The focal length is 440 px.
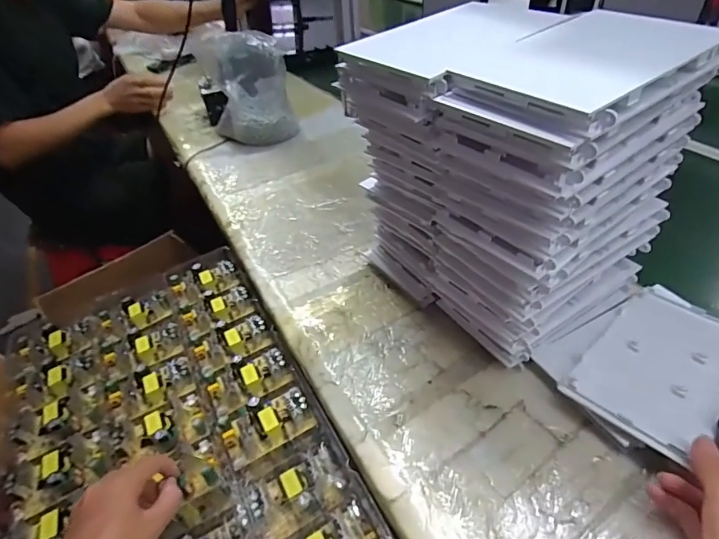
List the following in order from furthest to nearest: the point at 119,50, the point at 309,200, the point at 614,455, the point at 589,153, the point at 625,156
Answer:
the point at 119,50
the point at 309,200
the point at 614,455
the point at 625,156
the point at 589,153

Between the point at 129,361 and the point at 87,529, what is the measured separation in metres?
0.293

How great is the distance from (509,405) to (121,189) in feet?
4.395

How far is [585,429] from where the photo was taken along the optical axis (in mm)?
437

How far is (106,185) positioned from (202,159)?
1.883 feet

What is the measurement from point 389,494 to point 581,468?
0.590ft

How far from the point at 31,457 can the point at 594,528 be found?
60.6cm

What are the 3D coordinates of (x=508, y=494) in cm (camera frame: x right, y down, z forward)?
(13.3, 20.1, 39.7)

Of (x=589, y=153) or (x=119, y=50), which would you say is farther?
(x=119, y=50)

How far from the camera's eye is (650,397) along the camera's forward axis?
41.9cm

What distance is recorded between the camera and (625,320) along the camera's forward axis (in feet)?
1.607

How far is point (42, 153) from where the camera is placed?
112.3 cm

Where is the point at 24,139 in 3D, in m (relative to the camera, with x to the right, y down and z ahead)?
(-0.804, -0.311, 1.060)

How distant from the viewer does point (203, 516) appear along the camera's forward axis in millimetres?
467

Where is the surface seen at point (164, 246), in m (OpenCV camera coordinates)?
(-0.517, -0.061, 1.172)

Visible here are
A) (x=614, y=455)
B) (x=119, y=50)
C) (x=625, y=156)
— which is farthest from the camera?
(x=119, y=50)

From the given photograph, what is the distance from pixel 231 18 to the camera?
1.086 meters

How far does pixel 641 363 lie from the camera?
17.74 inches

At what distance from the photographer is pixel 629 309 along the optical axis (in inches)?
19.79

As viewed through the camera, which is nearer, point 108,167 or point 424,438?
point 424,438

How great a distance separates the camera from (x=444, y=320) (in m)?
0.549

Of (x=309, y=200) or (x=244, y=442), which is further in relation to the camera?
(x=309, y=200)

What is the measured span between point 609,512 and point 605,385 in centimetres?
11.2
